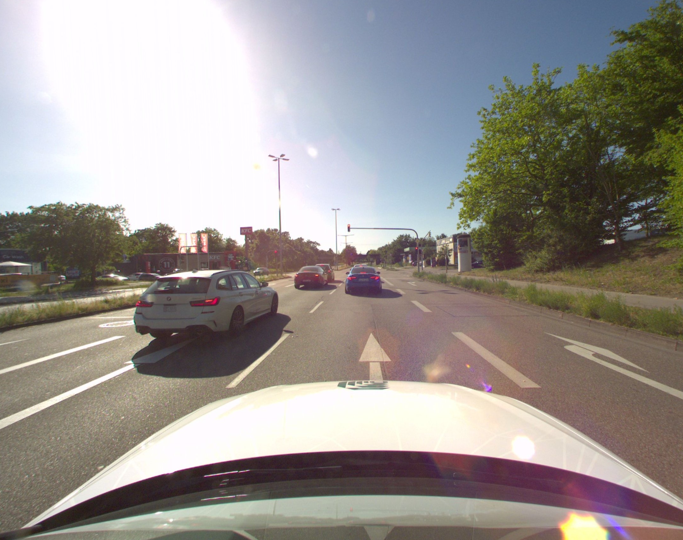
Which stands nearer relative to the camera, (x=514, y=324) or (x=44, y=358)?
(x=44, y=358)

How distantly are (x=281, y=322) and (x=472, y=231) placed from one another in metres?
24.0

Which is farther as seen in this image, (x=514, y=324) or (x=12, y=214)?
(x=12, y=214)

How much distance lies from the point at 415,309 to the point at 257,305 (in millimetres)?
5062

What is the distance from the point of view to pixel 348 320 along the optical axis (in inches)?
328

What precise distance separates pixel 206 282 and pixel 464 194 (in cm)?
1969

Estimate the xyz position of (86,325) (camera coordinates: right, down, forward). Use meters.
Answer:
(-6.91, 1.49, 8.84)

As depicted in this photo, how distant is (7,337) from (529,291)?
1432cm

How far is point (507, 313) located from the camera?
30.1 feet

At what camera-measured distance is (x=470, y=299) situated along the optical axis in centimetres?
1271

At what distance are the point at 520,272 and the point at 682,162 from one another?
12176 millimetres

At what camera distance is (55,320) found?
957 centimetres

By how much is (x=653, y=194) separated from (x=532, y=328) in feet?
44.9

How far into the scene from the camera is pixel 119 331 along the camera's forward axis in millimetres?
7809

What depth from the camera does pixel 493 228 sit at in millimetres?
23409

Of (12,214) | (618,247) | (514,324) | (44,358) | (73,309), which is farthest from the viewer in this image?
(12,214)

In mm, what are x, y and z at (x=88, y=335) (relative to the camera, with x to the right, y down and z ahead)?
(-5846, 1502, 7547)

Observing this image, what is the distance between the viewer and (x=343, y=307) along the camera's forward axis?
35.7ft

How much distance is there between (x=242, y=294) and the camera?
7.26 metres

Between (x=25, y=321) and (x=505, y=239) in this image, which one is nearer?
(x=25, y=321)

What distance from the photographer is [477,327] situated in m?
7.17

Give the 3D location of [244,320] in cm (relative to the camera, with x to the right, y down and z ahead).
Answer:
(-221, 115, 728)

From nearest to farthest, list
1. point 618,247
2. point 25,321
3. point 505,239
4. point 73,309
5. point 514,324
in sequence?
1. point 514,324
2. point 25,321
3. point 73,309
4. point 618,247
5. point 505,239
